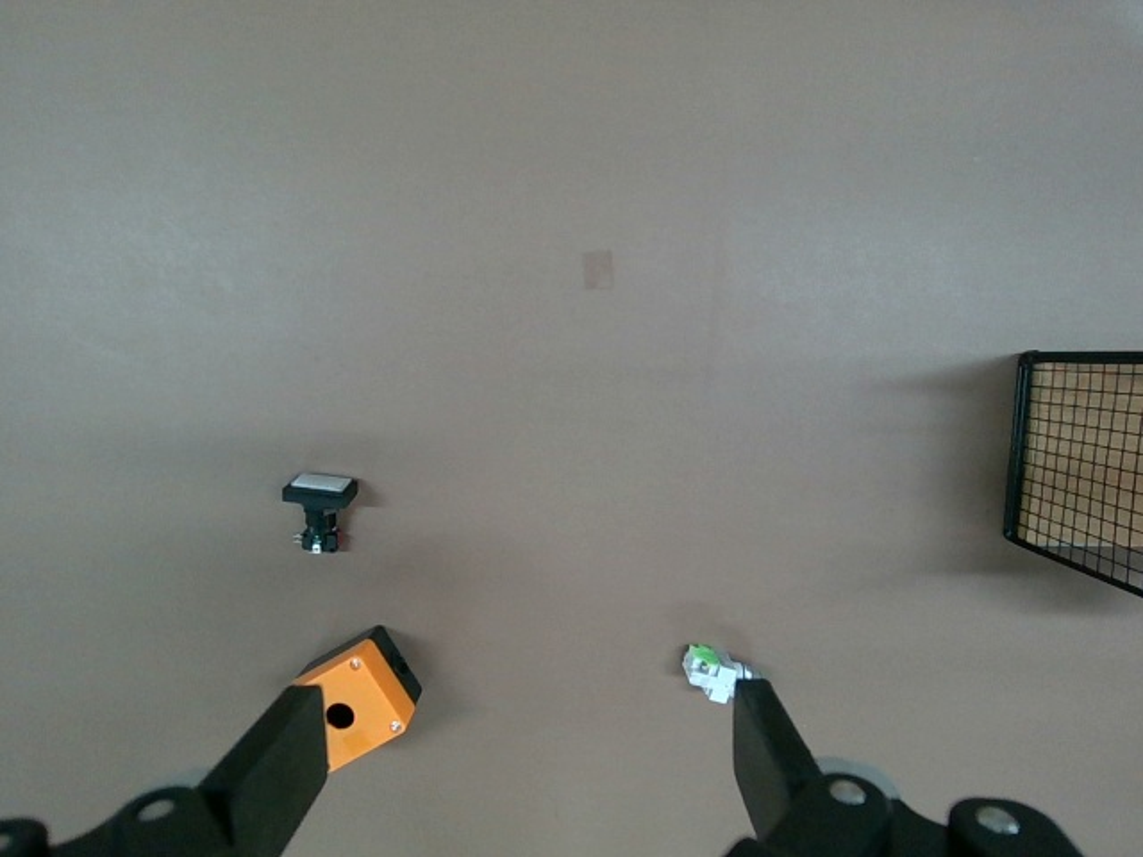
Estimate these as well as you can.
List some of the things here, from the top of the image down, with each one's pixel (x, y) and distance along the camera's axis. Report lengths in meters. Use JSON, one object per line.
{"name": "black wire mesh basket", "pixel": [1074, 495], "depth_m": 0.531}
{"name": "orange and black block", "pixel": [370, 693], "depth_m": 0.519}

